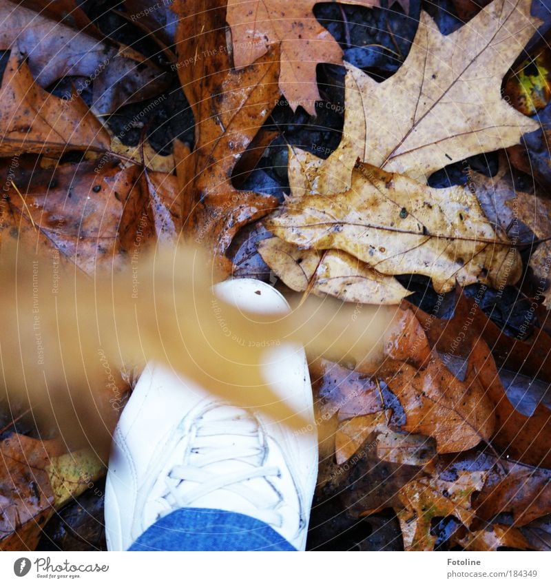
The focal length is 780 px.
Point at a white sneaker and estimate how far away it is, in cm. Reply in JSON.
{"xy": [214, 444], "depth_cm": 40.8}
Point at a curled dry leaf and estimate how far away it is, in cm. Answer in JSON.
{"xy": [402, 229], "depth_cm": 39.9}
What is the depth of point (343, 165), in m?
0.40
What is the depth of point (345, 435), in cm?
40.7
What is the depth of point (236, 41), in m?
0.39
